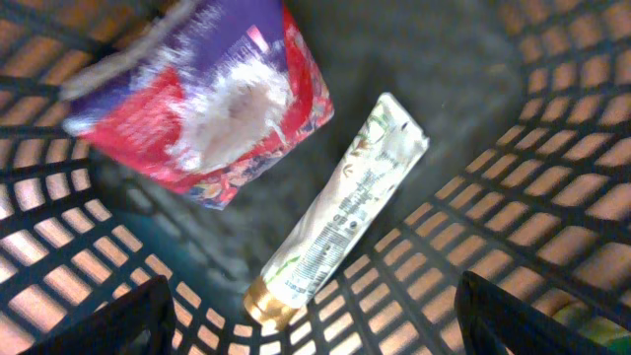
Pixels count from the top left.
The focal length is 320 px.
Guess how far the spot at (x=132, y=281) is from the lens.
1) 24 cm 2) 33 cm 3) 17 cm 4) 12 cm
1)
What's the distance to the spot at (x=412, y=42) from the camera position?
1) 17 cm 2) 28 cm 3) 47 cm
2)
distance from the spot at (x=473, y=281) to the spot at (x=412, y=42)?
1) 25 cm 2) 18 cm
1)
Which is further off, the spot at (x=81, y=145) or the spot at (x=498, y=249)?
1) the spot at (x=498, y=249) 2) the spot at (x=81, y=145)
2)
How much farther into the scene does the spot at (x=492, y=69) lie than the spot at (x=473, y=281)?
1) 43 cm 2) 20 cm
2)
